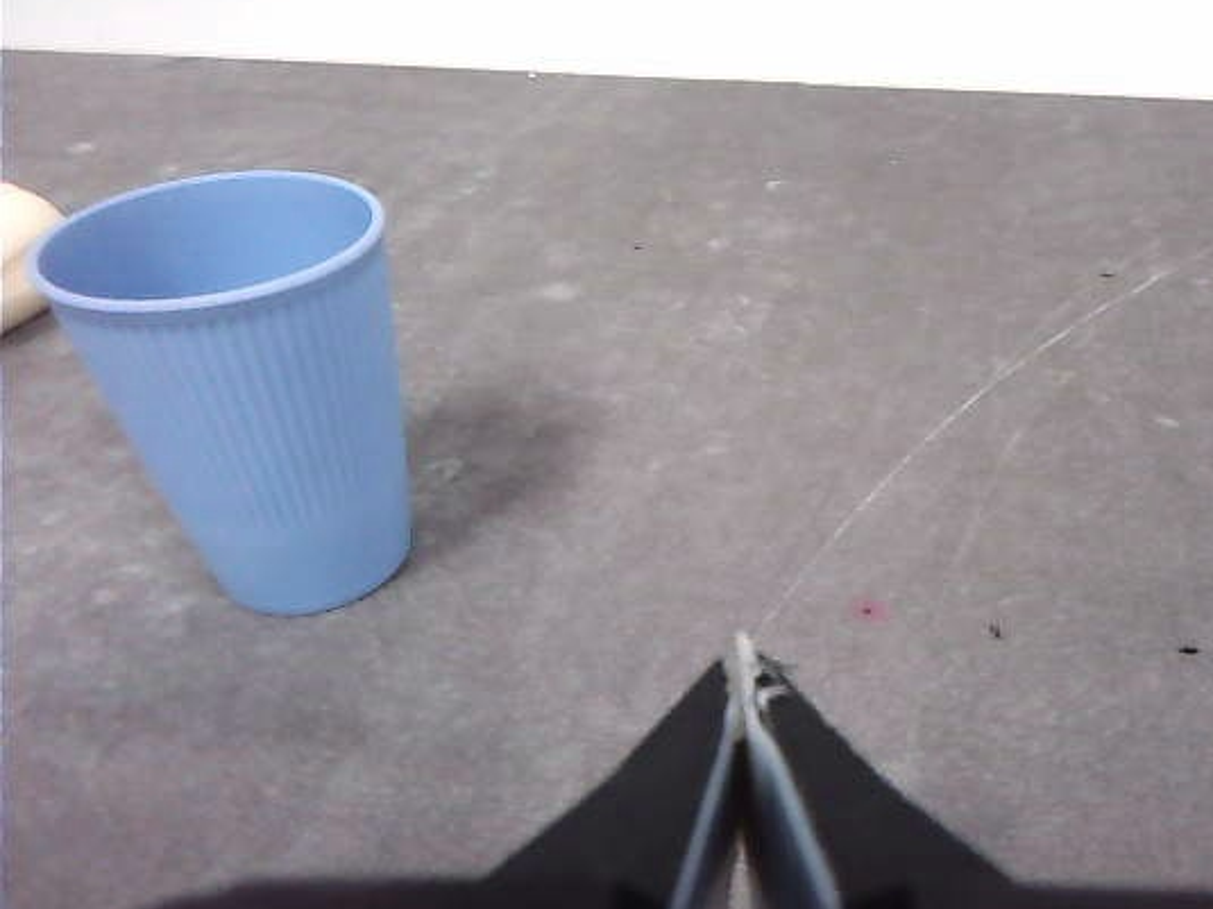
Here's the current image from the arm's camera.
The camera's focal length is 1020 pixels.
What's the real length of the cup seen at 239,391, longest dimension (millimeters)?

118 millimeters.

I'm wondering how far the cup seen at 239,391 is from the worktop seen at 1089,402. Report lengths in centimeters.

28.5 centimeters.

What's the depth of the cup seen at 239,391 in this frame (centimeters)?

24.1 centimeters.

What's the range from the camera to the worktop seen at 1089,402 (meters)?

0.382 meters.

